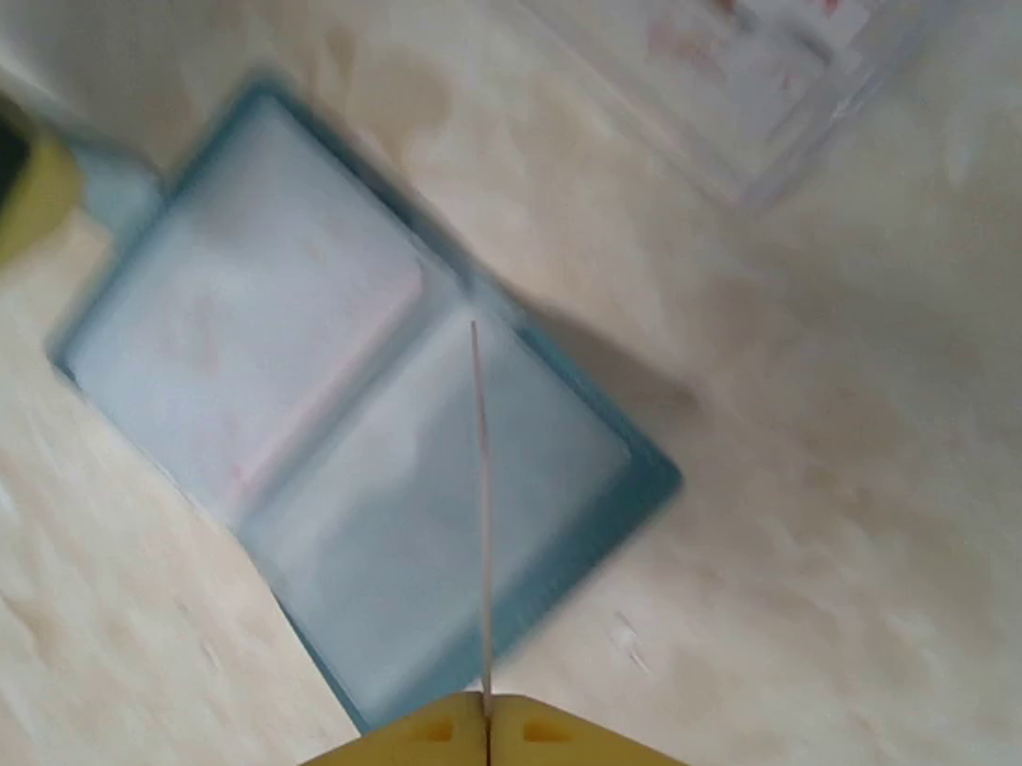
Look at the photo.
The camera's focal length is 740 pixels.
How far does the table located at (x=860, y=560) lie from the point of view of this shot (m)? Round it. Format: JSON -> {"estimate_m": 0.19}
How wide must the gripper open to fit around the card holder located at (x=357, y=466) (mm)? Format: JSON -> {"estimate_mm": 98}
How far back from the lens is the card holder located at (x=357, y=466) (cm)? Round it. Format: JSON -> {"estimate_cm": 20}
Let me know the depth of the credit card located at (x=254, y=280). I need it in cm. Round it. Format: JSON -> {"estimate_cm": 19}
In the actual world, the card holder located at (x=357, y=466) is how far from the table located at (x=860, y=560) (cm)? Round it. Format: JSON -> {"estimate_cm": 14}
